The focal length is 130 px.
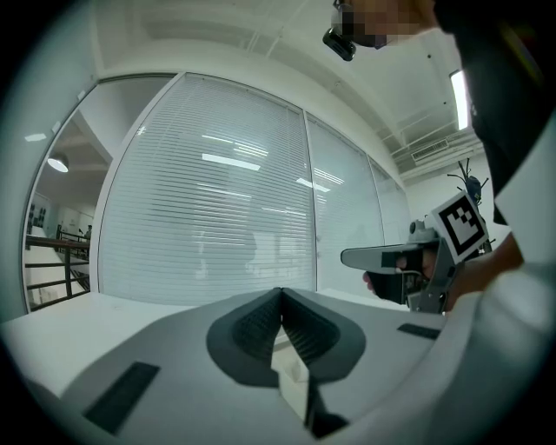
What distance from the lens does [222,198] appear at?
577mm

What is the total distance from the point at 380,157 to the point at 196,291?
2.698 metres

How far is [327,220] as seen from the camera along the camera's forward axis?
2.781ft

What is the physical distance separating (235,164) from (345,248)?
89.9cm

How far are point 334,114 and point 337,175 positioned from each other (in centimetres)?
95.7

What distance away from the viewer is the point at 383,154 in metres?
1.880

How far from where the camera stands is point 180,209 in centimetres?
48.3

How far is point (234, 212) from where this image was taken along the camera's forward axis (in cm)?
59.2

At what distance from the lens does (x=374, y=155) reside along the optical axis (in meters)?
1.583

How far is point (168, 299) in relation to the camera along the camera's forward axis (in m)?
0.394

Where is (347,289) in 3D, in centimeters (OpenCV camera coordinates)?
(49.9, 49.8, 83.6)

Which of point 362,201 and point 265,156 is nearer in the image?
point 265,156

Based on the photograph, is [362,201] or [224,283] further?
[362,201]

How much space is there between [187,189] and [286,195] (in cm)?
50.5

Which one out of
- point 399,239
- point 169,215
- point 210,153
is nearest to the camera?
point 169,215

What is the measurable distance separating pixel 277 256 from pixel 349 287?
651mm

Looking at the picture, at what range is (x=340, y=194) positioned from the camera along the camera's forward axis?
3.199 ft

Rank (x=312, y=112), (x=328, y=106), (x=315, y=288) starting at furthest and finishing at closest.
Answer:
(x=328, y=106) → (x=312, y=112) → (x=315, y=288)

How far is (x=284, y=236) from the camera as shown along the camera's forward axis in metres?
0.688

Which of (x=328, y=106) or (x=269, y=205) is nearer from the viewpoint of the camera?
(x=269, y=205)

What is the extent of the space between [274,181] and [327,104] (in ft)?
4.743

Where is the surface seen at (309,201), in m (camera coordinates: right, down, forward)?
(0.194, -0.132, 0.808)

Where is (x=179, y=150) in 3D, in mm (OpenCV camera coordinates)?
(-486, -349, 504)
